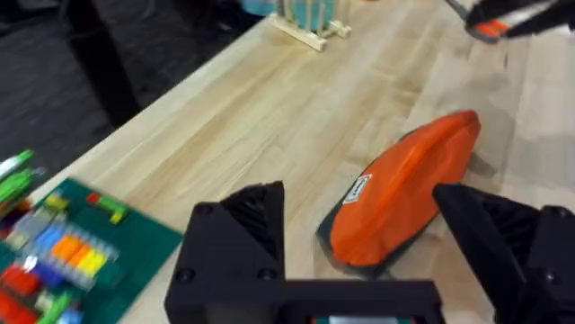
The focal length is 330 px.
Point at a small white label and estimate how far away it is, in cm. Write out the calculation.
Location: (352, 197)
Endpoints: (348, 203), (366, 174)
Span in pixels = √((366 - 348)² + (203 - 174)²) = 34 px
Actual span ≈ 3.2 cm
Depth = focal length · actual span / span in pixels = 330 · 3.2 / 34 = 31.1 cm
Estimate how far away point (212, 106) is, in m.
0.462
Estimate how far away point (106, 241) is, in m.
0.328
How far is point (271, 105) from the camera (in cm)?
47.0
